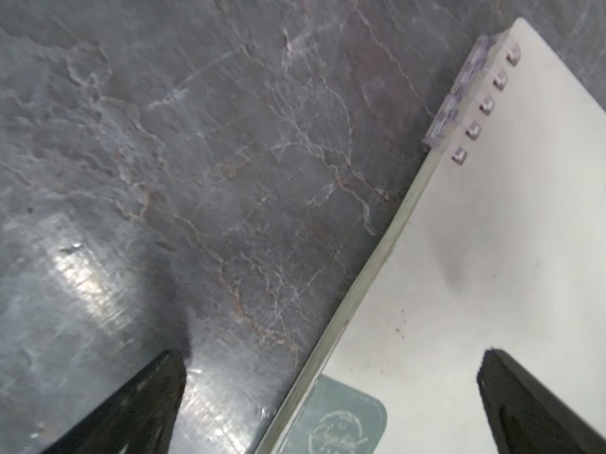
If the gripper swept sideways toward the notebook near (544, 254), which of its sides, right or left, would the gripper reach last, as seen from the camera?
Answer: Right
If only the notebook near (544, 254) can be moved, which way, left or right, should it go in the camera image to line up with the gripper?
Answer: Left
